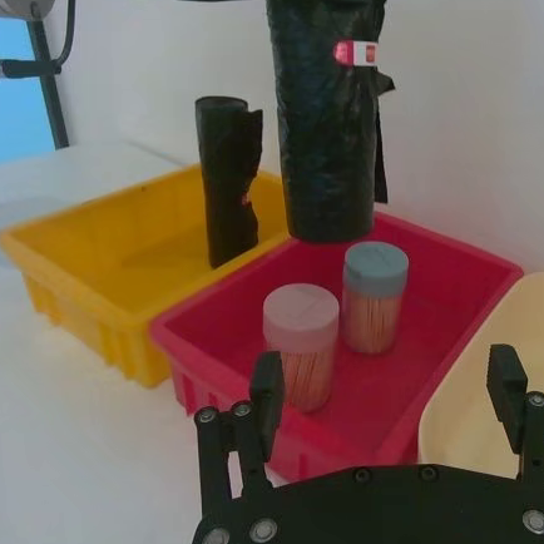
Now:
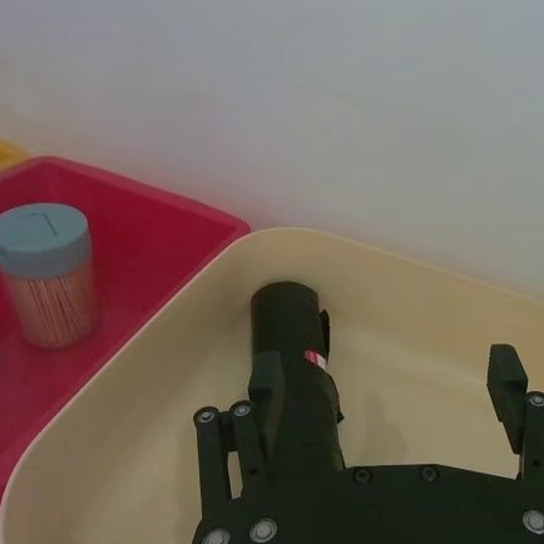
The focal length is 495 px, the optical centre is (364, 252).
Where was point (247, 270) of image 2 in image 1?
[519, 305]
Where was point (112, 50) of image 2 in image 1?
[401, 127]
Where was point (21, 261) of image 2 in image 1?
[368, 283]
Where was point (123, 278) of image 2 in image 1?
[405, 306]
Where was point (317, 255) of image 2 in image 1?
out of view
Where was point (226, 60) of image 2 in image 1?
[500, 133]
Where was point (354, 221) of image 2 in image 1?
out of view
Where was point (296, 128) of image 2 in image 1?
out of view
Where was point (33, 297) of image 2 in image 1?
[366, 312]
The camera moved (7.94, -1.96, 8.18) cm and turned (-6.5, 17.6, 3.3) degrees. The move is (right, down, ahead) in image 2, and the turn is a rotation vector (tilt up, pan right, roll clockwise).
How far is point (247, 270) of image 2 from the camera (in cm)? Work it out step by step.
Match in image 1: (519, 305)
Lens distortion: small
With the camera's turn undone = (519, 305) rotated by (6.5, -17.6, -3.3) degrees = (363, 243)
Shift in x = 363 - 247 = 116 px
Pixels from centre = 363 - 364 = -1 px
Depth = (focal length * move right - pixels from centre * move ahead) / shift = (495 * 7.94 - (-1) * 8.18) / 116 = (3930.3 - (-8.18)) / 116 = 3938.48 / 116 = 34.0 cm
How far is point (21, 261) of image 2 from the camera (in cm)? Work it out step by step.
Match in image 1: (368, 283)
Lens distortion: small
With the camera's turn undone = (368, 283) rotated by (6.5, -17.6, -3.3) degrees = (212, 231)
Shift in x = 212 - 21 = 191 px
Pixels from centre = 212 - 364 = -152 px
Depth = (focal length * move right - pixels from centre * move ahead) / shift = (495 * 7.94 - (-152) * 8.18) / 191 = (3930.3 - (-1243.36)) / 191 = 5173.66 / 191 = 27.1 cm
